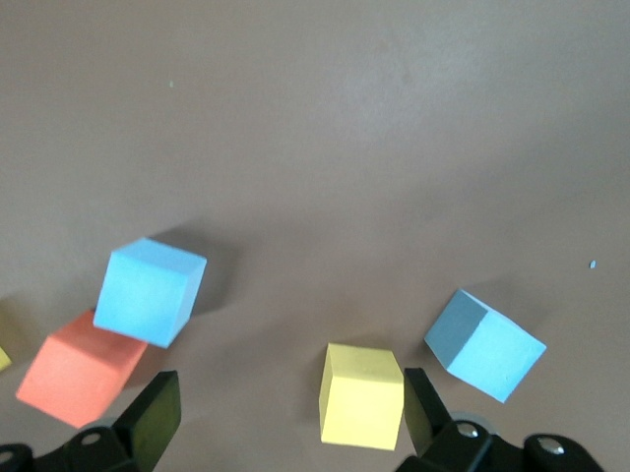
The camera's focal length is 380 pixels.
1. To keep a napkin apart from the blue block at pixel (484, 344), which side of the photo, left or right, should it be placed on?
left
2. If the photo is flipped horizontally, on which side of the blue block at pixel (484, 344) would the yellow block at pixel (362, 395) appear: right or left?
right
